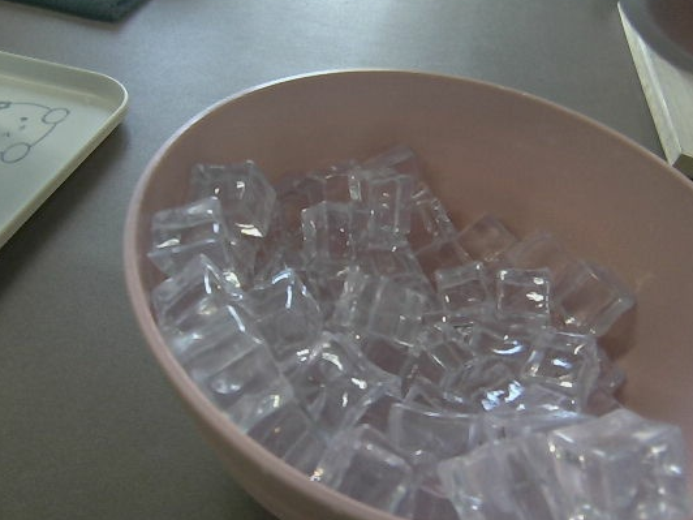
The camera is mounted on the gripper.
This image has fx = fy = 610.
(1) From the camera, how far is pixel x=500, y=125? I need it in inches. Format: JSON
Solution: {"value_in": 10.3}
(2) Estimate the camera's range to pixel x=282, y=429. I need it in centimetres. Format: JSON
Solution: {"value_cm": 15.0}
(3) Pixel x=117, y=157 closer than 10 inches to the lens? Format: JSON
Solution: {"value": false}
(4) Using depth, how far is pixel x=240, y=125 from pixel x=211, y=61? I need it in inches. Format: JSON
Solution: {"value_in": 9.7}
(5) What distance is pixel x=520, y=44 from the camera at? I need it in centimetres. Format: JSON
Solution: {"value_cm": 54.2}
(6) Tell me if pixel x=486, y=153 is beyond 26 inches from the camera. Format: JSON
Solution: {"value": false}
